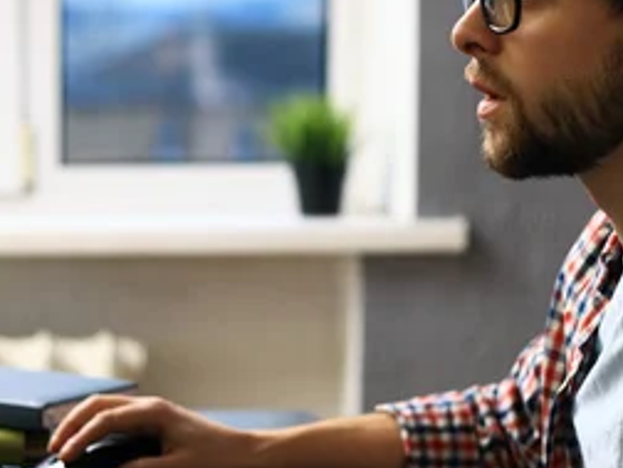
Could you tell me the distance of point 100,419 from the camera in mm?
1449

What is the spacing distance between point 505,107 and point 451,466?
13.1 inches

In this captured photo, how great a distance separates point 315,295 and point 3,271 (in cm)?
47

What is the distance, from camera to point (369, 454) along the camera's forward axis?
60.8 inches

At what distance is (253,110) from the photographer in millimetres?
2918

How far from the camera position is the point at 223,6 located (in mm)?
2886

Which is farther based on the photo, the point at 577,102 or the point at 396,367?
the point at 396,367

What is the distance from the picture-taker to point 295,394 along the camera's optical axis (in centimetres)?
277

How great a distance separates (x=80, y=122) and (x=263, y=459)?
58.2 inches

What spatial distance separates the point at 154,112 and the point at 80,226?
1.22 ft

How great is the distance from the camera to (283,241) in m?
2.57

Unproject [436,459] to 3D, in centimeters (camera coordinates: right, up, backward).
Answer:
(11, -20, -158)

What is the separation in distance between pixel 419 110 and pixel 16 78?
662 mm

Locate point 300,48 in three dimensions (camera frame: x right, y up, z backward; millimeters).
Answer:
(-18, 298, -2913)

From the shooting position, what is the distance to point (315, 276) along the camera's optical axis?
274cm

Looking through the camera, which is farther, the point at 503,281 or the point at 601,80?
the point at 503,281

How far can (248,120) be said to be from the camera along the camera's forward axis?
2.92 metres

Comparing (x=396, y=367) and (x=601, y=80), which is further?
(x=396, y=367)

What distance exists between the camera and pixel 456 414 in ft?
5.29

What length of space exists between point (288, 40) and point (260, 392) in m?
0.57

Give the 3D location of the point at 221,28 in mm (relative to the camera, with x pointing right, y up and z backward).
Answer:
(-144, 328, -2891)
